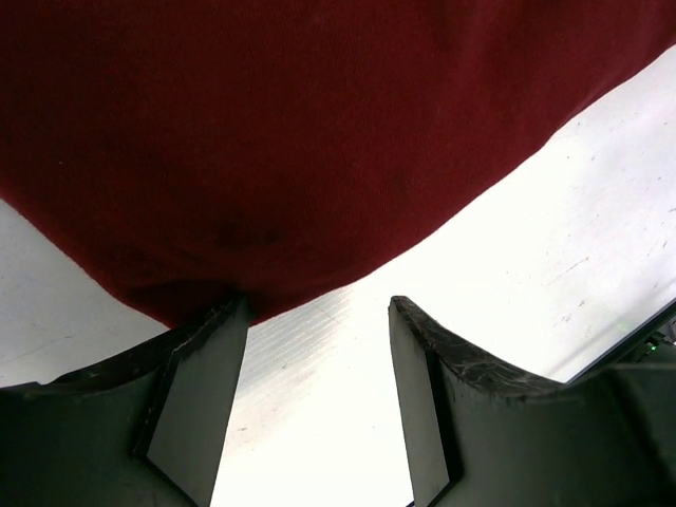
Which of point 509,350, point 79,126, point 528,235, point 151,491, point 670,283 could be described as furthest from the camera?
point 670,283

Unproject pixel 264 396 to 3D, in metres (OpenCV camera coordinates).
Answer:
(-0.030, 0.063, 0.188)

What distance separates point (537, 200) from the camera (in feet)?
0.709

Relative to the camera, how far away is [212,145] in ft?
0.379

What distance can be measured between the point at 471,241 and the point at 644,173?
0.146 metres

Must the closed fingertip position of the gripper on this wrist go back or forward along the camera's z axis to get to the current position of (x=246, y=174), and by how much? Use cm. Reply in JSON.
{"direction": "back", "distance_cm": 2.6}

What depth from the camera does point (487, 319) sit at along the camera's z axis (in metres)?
0.249

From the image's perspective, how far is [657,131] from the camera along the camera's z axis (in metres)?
0.241

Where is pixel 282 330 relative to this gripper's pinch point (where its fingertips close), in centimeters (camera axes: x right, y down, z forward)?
(-1.5, 1.4, 2.4)

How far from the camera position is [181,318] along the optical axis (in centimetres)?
14.0

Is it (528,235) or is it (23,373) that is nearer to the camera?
(23,373)

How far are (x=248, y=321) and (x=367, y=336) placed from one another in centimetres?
7.0

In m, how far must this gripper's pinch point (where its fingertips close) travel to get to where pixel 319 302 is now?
0.027

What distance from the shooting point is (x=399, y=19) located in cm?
12.0

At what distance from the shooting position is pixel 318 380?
20.0 centimetres

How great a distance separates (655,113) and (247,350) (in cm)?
25.5

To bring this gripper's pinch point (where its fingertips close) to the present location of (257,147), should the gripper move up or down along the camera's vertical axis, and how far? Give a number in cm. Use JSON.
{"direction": "up", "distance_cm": 4.9}

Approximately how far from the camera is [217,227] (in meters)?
0.126

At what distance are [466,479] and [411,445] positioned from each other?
0.133ft

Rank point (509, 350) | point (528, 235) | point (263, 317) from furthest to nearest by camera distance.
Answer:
1. point (509, 350)
2. point (528, 235)
3. point (263, 317)

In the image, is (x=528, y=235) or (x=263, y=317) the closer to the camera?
(x=263, y=317)

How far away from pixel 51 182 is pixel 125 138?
21 millimetres

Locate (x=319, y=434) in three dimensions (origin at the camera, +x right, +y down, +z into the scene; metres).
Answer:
(-0.006, 0.095, 0.223)

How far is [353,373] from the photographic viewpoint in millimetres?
211

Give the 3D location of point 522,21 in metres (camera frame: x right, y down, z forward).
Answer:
(0.067, -0.082, 0.143)

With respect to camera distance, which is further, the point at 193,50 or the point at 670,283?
the point at 670,283

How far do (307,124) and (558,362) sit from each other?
1.027 feet
